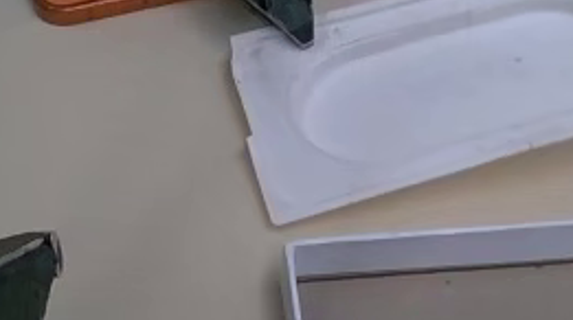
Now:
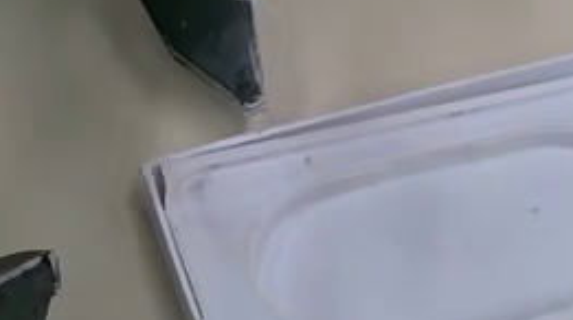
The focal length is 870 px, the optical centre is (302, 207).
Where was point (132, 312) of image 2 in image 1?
out of view
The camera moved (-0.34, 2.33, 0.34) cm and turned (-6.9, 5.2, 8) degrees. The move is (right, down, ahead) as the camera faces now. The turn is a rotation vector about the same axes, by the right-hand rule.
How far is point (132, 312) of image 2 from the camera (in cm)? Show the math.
In image 1: out of view, so can't triangulate
Depth ≈ 24.2 cm
